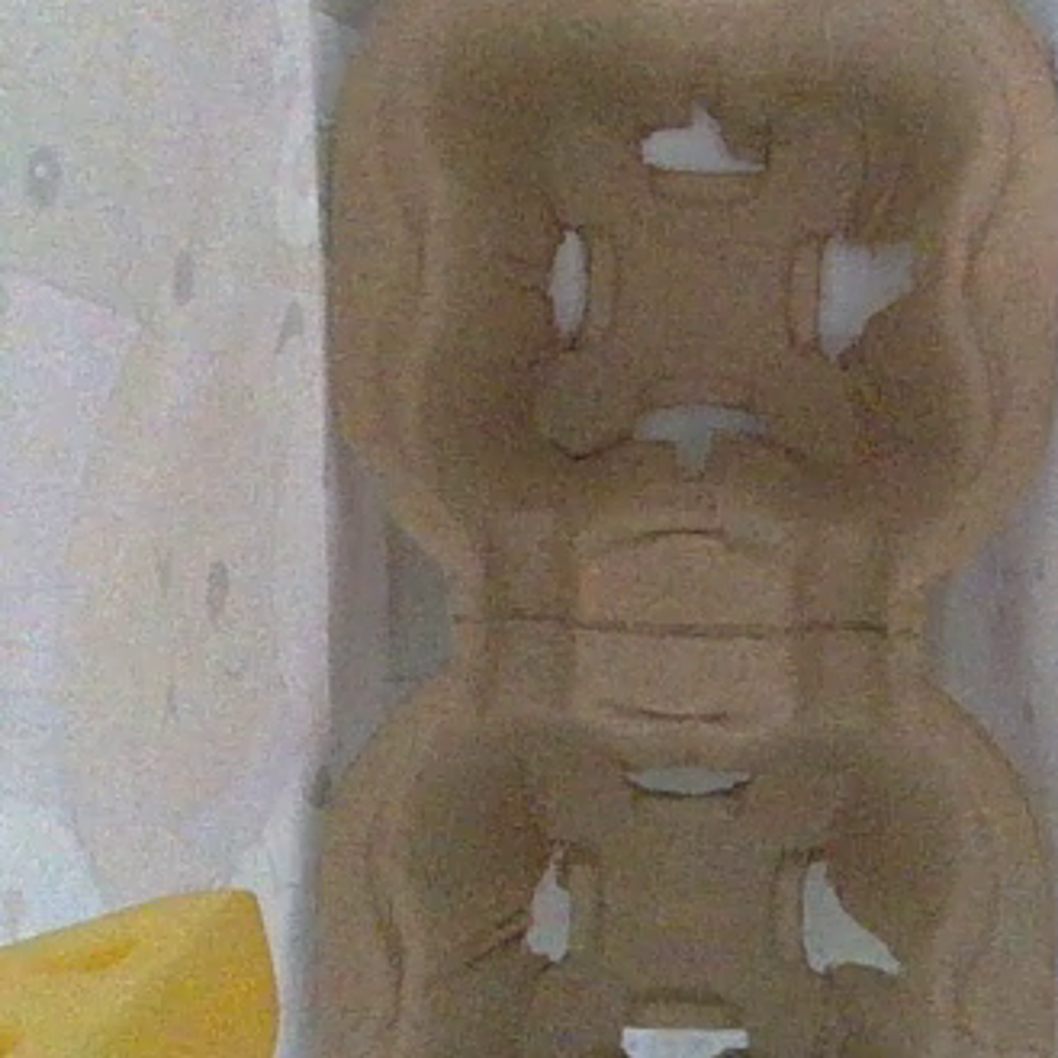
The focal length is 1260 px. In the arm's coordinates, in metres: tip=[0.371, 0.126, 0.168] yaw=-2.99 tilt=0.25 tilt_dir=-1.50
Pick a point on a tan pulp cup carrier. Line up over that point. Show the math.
Tan pulp cup carrier: pixel (657, 612)
Spot straight below the gripper: (680, 594)
Gap right in the image ≈ -0.003 m
Gap up in the image ≈ -0.003 m
Image right, in the arm's axes = (cos(yaw), sin(yaw)) = (cos(-2.99), sin(-2.99)) = (-0.989, -0.151)
Image up, in the arm's axes = (-sin(yaw), cos(yaw)) = (0.151, -0.989)
Move = gap right × image right + gap up × image up = -0.003 × (-0.989, -0.151) + (-0.003) × (0.151, -0.989) = (0.003, 0.003) m
New position = tip + move = (0.371, 0.126) + (0.003, 0.003) = (0.374, 0.129) m
Length of the move = √(0.003² + 0.003²) = 0.004 m
Already lined up (within 0.02 m)? 0.004 < 0.02, so yes
